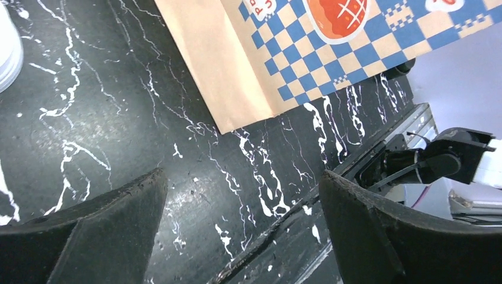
The z-distance from the camera to the bag at column 274, row 52 is 0.19 metres.
Seen from the wrist camera, the bag at column 274, row 52 is offset from the fingertips by 0.02 metres to the right.
